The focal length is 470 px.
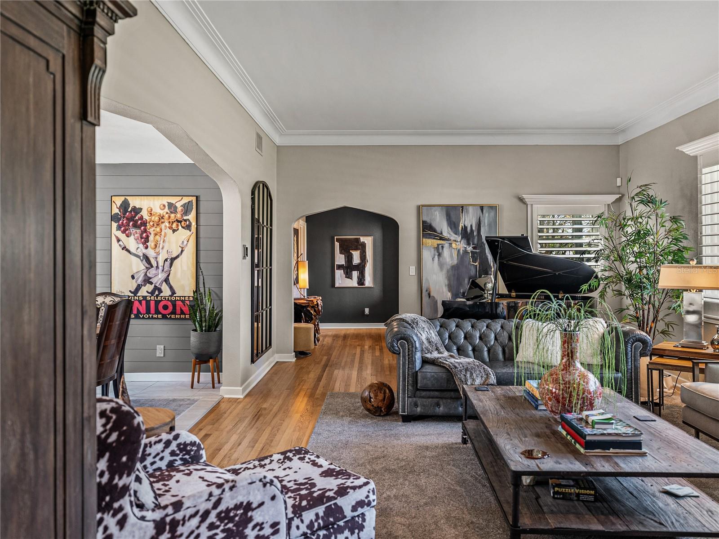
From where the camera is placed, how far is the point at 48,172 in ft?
3.19

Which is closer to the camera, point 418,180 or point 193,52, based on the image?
point 193,52

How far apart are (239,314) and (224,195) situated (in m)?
1.21

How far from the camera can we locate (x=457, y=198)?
6.36 meters

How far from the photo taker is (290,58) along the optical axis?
3.96 metres

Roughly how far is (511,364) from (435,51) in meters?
2.71

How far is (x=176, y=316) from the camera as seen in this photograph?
5461 millimetres

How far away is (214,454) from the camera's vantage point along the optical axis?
3.21 meters

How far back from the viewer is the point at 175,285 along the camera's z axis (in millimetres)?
5461

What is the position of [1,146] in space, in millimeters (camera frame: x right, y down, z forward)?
(-654, -225, 865)

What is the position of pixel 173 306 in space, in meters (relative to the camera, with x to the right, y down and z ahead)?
(-2.14, 0.43, 5.46)

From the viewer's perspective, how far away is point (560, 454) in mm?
2082

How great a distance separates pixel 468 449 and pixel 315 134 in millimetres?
4478

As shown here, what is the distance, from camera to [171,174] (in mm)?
5461

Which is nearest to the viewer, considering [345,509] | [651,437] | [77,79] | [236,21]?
[77,79]

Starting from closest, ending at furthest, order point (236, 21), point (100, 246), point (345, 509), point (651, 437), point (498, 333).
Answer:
point (345, 509) → point (651, 437) → point (236, 21) → point (498, 333) → point (100, 246)

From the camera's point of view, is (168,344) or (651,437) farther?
(168,344)

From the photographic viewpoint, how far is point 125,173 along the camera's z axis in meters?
5.45

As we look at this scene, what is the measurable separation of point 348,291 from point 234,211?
16.6 ft

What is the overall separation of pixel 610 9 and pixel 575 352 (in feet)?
7.70

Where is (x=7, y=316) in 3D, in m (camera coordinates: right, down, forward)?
(-0.66, 0.09, 0.89)

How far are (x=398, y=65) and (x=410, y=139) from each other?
2233mm

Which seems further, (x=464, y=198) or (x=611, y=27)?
(x=464, y=198)
